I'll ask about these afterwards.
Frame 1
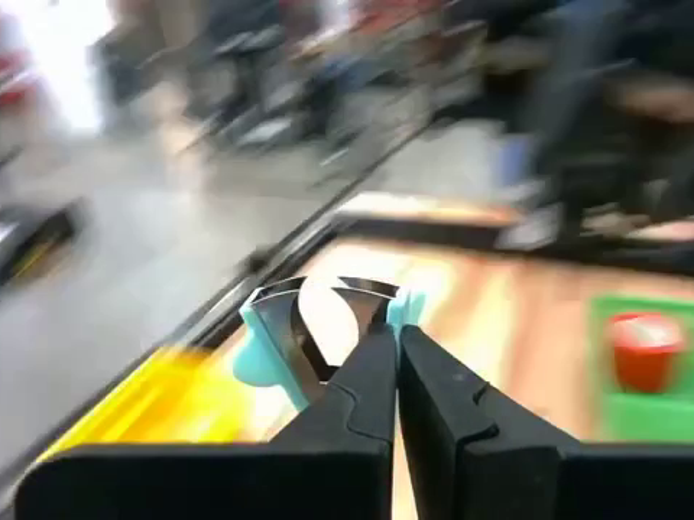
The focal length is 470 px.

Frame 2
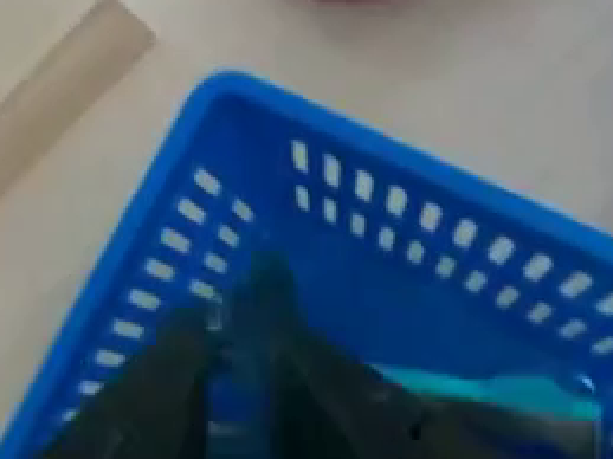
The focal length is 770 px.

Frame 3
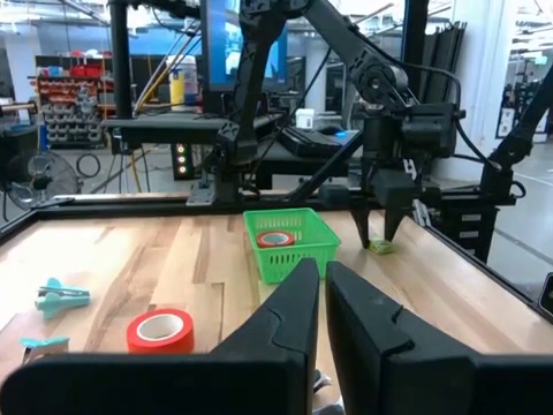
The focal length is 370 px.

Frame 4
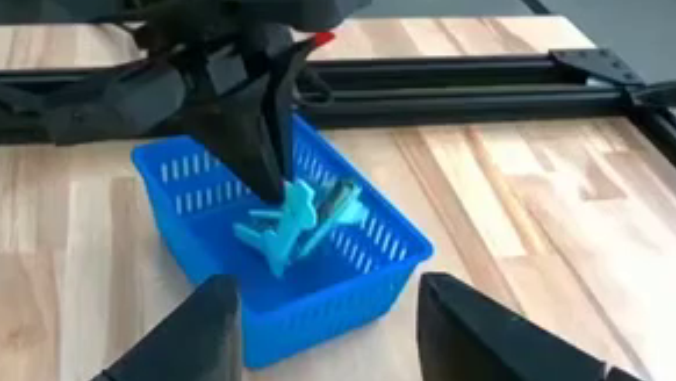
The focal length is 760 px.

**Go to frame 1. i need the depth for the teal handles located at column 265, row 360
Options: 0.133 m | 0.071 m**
0.133 m

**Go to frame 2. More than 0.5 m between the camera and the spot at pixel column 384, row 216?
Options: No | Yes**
No

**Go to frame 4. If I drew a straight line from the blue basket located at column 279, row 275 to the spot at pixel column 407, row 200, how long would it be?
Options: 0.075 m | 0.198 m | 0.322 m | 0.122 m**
0.122 m

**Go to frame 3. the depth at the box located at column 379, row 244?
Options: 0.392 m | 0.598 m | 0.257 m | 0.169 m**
0.598 m

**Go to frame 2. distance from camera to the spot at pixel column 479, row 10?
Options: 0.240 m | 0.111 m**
0.240 m

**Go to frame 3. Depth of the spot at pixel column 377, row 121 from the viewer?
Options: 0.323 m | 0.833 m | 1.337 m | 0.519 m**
0.519 m

